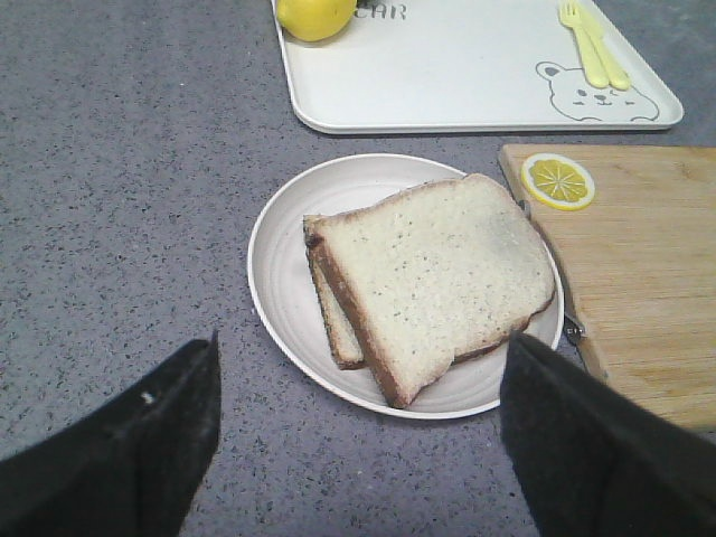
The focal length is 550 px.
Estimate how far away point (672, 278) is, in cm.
39.8
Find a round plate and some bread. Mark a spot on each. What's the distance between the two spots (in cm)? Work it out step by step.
Round plate: at (347, 184), depth ≈ 39.7 cm
Bread: at (439, 269), depth ≈ 32.6 cm
Offset in the image plane ≈ 8.1 cm
Depth offset = 39.7 - 32.6 = 7.1 cm
Straight-line distance = sqrt(offset in the image plane^2 + depth offset^2) = sqrt(8.1^2 + 7.1^2) = 10.8 cm
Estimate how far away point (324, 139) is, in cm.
44.3
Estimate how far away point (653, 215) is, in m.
0.436
